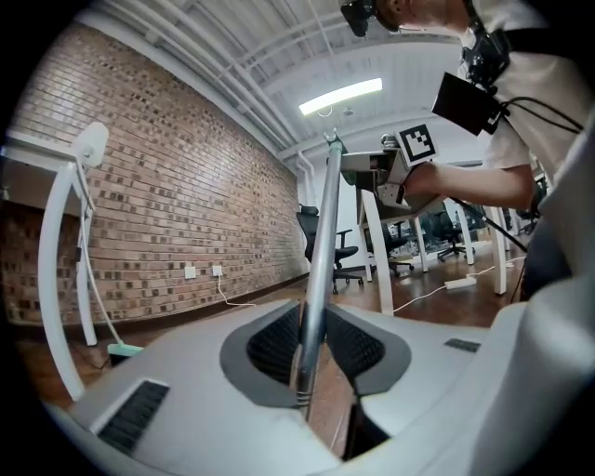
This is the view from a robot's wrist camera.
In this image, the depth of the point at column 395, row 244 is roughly 1.93m.
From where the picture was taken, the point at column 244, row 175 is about 1.63m away.
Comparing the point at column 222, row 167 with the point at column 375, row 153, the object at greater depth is the point at column 222, row 167.
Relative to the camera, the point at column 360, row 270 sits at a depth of 2.45m.
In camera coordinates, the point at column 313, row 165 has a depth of 2.95m.
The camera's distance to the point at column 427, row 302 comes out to 0.67m.
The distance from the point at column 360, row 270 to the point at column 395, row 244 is 0.81m.
